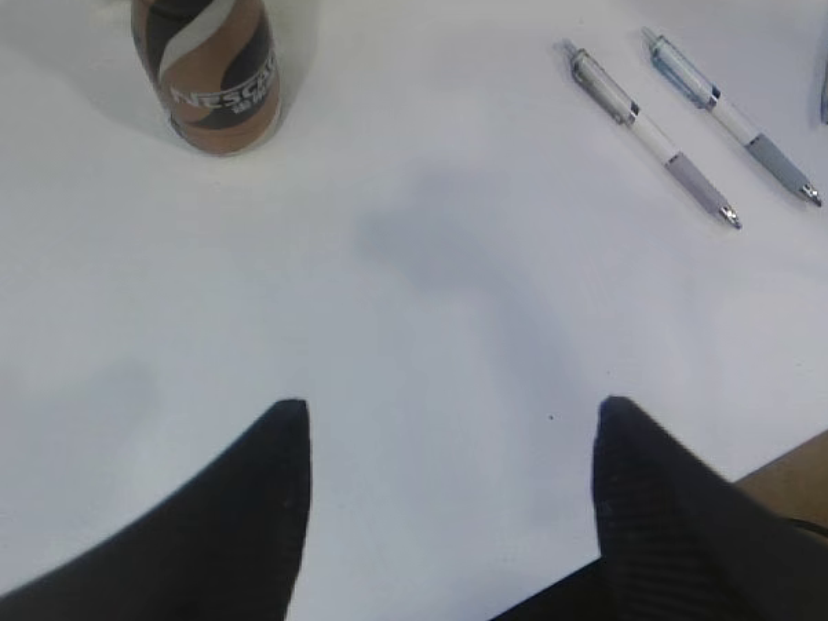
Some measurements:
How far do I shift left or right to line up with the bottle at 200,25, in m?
0.095 metres left
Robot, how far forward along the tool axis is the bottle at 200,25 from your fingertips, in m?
approx. 0.175 metres
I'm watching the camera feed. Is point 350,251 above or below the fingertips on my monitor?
above
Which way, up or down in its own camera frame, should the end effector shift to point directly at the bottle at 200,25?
up
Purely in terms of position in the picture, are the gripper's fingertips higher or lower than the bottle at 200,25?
lower
